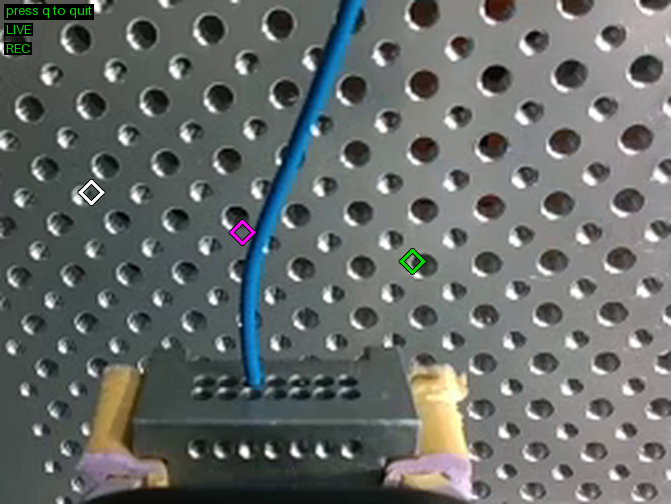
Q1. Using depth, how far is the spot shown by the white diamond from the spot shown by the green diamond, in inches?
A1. 4.2 inches

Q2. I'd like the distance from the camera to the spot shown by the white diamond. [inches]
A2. 10.1 inches

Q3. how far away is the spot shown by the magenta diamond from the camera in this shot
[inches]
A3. 10.2 inches

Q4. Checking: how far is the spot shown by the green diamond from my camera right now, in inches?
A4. 10.4 inches

